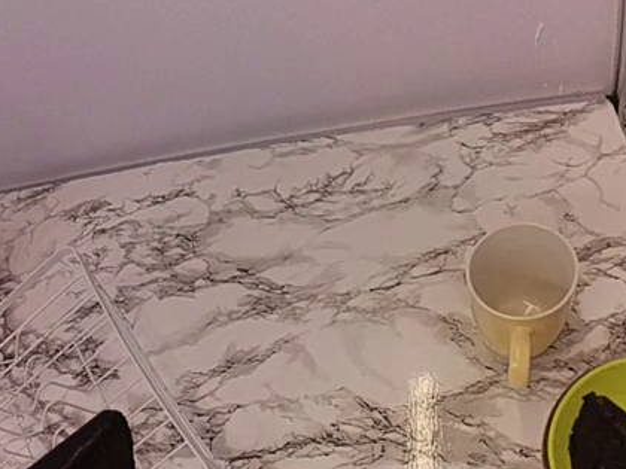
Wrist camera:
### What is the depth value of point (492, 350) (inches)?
16.1

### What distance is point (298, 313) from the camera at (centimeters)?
49.3

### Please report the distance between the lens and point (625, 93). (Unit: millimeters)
526

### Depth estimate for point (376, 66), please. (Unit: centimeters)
57.4

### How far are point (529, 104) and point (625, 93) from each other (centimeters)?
12.6

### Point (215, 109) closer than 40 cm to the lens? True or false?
False.

